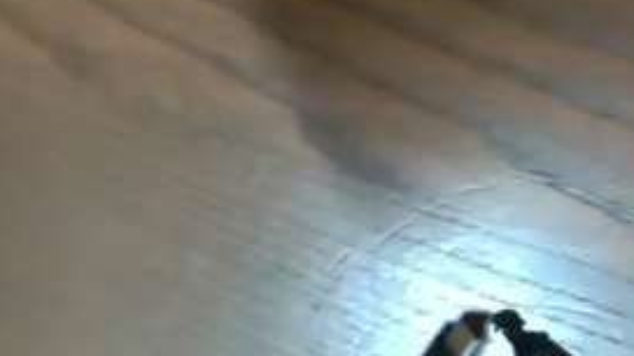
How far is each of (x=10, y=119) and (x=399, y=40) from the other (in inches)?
5.12

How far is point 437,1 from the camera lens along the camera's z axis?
160mm

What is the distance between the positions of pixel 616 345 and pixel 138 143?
0.422ft

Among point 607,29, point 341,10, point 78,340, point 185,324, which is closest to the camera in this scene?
point 607,29

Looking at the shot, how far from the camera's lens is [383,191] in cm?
17.8

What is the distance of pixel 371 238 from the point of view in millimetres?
182

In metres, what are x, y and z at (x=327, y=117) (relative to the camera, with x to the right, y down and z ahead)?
(0.002, -0.015, 0.179)

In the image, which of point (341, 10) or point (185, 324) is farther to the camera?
point (185, 324)

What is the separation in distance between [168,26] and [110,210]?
0.194ft

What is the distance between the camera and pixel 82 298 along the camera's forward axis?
0.769 ft

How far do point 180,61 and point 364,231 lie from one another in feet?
0.212

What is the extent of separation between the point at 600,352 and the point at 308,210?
0.237 feet

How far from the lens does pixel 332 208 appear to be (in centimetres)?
18.5

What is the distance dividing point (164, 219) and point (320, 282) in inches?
1.95

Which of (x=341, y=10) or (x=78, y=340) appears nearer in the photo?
(x=341, y=10)

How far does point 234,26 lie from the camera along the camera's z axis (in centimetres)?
18.4

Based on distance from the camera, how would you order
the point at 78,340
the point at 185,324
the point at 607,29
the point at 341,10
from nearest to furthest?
the point at 607,29, the point at 341,10, the point at 185,324, the point at 78,340

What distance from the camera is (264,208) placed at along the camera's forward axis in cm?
19.4

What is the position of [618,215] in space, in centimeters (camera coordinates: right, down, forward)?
(6.0, 0.7, 15.5)

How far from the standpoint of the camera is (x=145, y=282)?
8.67 inches

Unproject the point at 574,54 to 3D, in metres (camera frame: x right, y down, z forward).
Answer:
(0.051, -0.025, 0.151)

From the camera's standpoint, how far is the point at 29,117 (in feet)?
0.739

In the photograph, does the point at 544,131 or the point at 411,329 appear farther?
the point at 411,329
